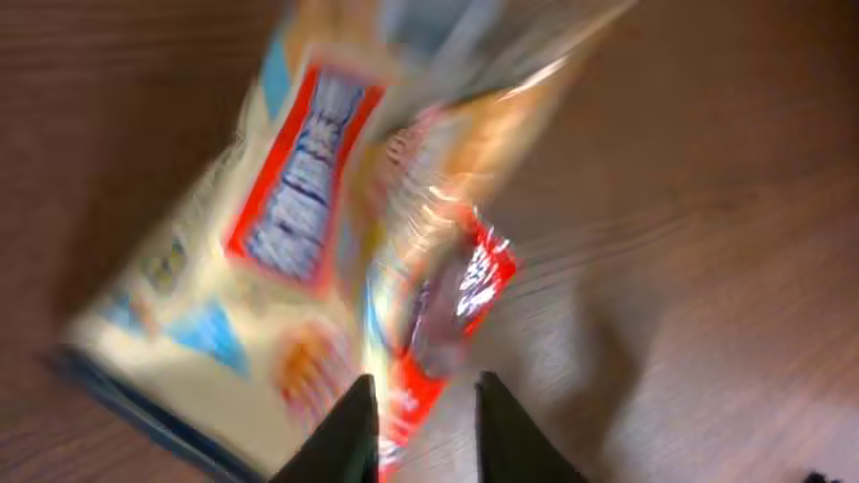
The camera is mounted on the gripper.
How far ahead, along the approach direction, is the packet at <320, 236> from the gripper fingers in centimetres? Just the number.
12.3
Where's the packet at <320, 236> relative to the claw, left or right?
left
